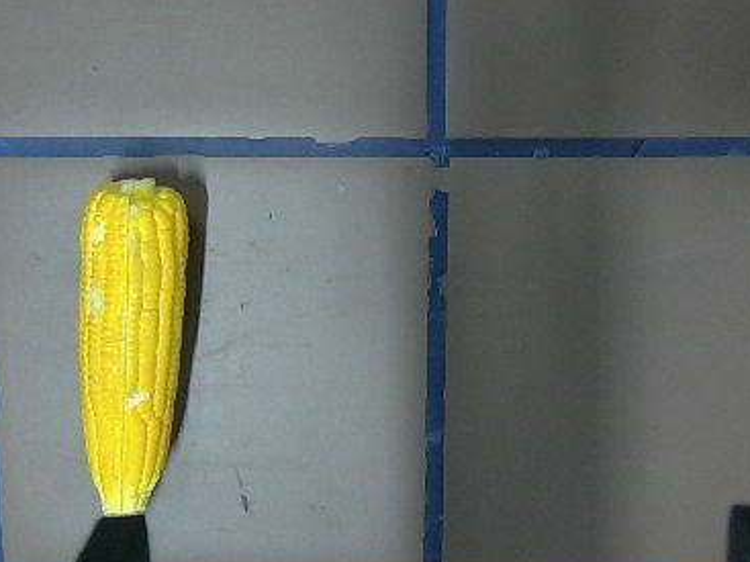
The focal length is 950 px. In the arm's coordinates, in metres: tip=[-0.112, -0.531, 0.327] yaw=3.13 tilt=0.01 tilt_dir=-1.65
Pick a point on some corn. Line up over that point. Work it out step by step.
Corn: pixel (135, 219)
Going straight down, the gripper lands at: (385, 240)
Offset right in the image ~ -0.117 m
Offset up in the image ~ 0.020 m
Image right, in the arm's axes = (cos(yaw), sin(yaw)) = (cos(3.13), sin(3.13)) = (-1.000, 0.012)
Image up, in the arm's axes = (-sin(yaw), cos(yaw)) = (-0.012, -1.000)
Move = offset right * image right + offset up * image up = -0.117 * (-1.000, 0.012) + 0.020 * (-0.012, -1.000) = (0.117, -0.021) m
Target = tip + move = (-0.112, -0.531) + (0.117, -0.021) = (0.005, -0.552) m
Distance to move = sqrt(0.117**2 + (-0.021)**2) = 0.119 m
Lined up to begin with (within 0.02 m)? 0.119 >= 0.02, so no
